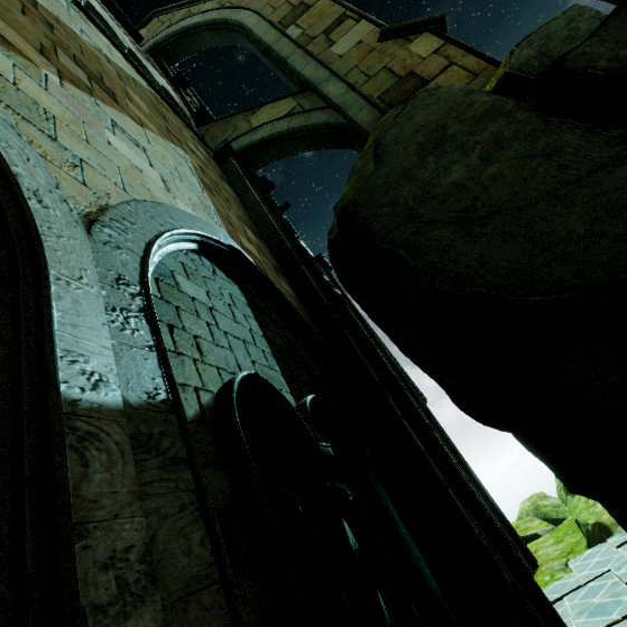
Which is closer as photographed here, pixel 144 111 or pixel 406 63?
pixel 144 111

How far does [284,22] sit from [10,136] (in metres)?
11.0

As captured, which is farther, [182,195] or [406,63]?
[406,63]

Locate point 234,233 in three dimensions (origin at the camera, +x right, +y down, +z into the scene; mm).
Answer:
(-1150, -1174, 5386)

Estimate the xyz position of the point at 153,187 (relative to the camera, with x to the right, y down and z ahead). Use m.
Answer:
(-1.54, -1.21, 3.56)

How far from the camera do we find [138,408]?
141 cm

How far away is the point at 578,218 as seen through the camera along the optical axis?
2.65 metres

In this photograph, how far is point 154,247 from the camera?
7.95ft

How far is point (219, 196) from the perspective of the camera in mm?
6270

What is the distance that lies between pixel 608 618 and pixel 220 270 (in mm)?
5940

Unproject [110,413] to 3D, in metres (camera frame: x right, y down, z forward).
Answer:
(-0.71, 0.35, 1.29)

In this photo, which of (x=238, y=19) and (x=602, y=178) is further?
(x=238, y=19)

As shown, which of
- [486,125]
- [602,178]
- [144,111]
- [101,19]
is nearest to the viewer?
[602,178]

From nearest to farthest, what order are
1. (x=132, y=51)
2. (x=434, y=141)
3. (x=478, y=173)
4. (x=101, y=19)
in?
1. (x=478, y=173)
2. (x=434, y=141)
3. (x=101, y=19)
4. (x=132, y=51)

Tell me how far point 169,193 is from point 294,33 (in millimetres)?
8672

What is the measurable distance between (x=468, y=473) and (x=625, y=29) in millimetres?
8627

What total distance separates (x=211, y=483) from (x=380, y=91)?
8.18 meters

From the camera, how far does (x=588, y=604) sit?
4.56m

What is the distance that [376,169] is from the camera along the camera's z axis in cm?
457

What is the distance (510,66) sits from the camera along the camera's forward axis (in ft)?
13.9

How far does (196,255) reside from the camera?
354 centimetres

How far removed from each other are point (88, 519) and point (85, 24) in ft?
26.4

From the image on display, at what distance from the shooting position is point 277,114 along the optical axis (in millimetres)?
8865
